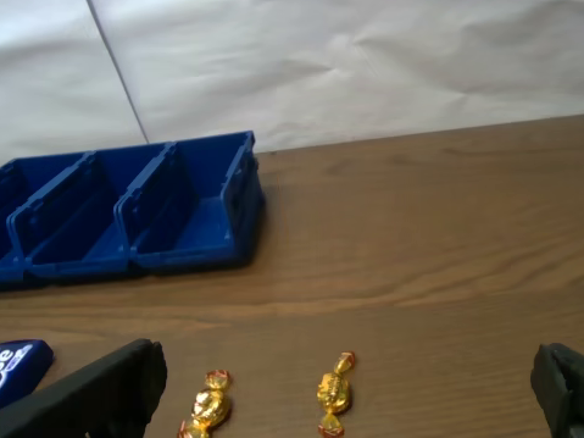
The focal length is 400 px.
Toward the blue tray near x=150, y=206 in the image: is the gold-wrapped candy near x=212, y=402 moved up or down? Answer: Up
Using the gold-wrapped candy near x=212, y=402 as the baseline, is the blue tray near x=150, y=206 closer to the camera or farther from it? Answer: Farther
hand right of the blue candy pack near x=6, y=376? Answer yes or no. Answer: Yes
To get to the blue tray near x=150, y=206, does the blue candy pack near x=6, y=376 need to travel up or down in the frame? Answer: Up
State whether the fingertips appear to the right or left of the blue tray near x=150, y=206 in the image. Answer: Right
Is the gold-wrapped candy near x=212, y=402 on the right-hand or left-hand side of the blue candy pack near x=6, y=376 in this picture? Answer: Right
